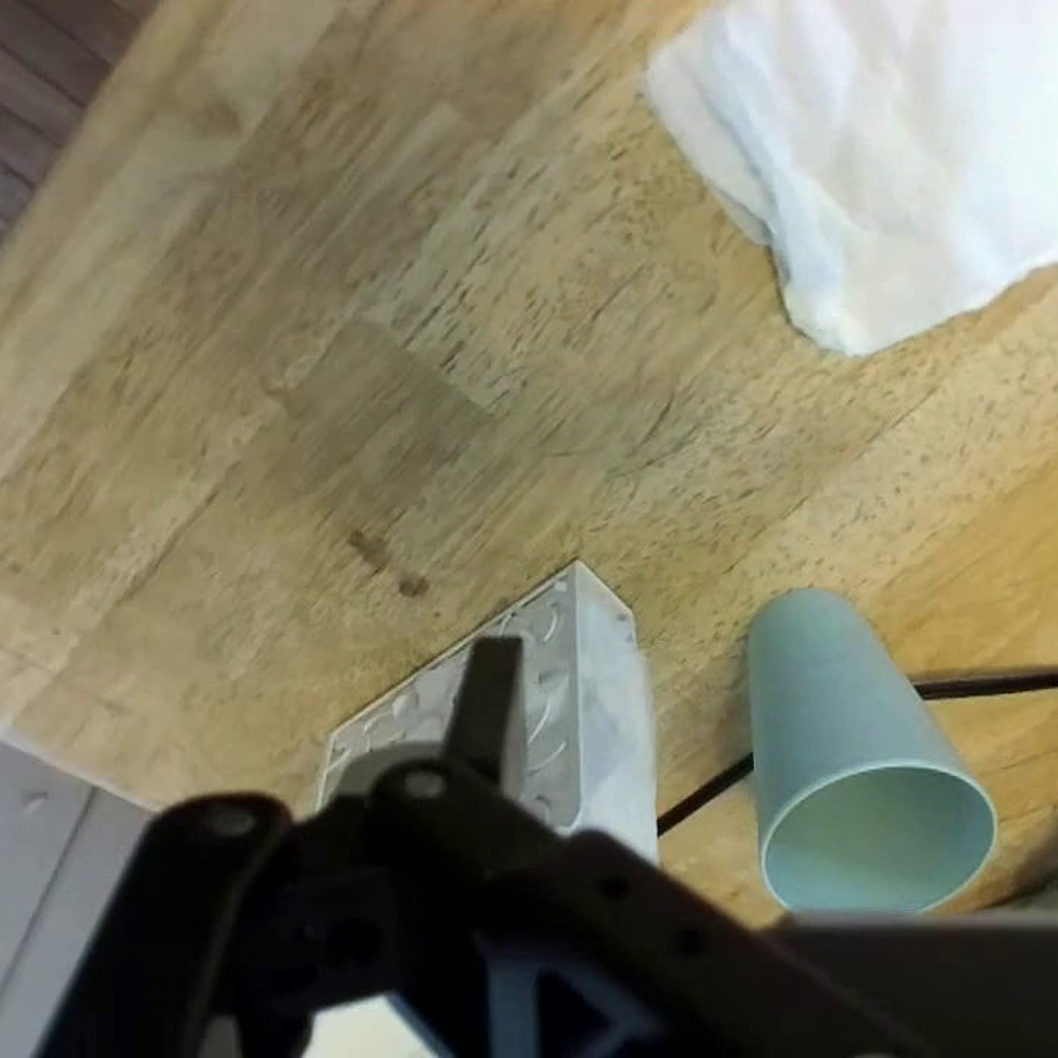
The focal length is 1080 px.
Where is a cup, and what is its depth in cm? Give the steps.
Pixel: (851, 748)
Opposite edges: (753, 753), (954, 747)
Size in pixels = sqrt((954 - 753)**2 + (753 - 747)**2) = 201 px
Physical size ~ 7.5 cm
Depth = focal length * physical size / size in pixels = 1080 * 7.5 / 201 = 40.3 cm
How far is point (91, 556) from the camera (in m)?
0.456
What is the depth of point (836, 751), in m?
0.380
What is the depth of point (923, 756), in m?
0.375
